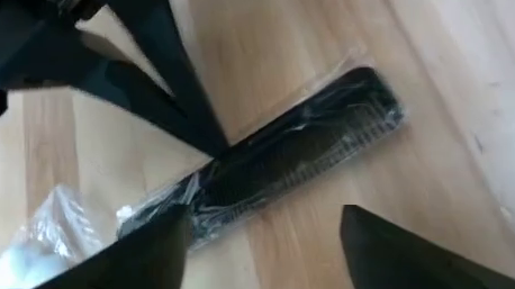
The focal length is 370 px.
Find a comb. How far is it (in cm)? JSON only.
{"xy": [308, 150], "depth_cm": 12.1}
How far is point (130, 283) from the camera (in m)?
0.063
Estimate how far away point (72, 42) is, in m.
0.118
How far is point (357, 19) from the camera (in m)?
0.131
